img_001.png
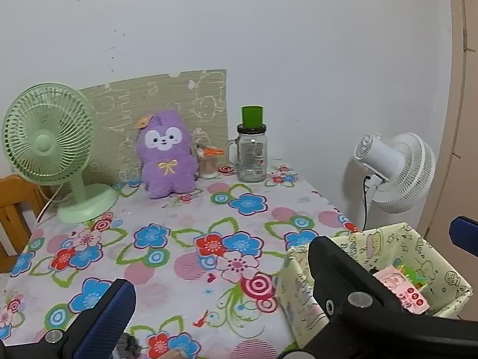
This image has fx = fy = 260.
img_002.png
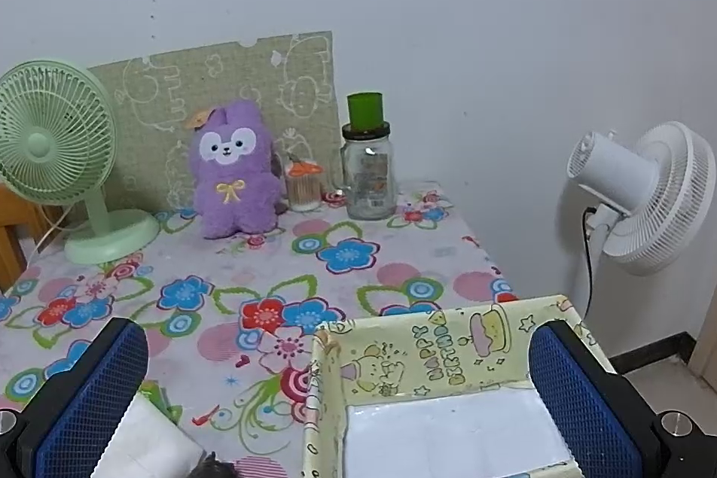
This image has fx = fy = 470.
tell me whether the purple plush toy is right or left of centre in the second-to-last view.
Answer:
left
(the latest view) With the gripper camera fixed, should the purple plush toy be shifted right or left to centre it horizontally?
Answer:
right
